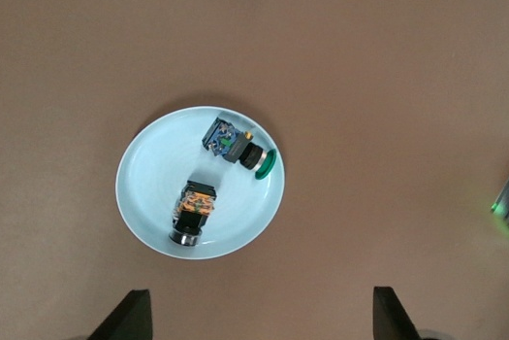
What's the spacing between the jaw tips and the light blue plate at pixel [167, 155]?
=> About 28.5 cm from the light blue plate at pixel [167, 155].
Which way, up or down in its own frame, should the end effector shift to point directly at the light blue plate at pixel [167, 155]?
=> For pointing at the light blue plate at pixel [167, 155], the required vertical shift in the end effector's frame is up.
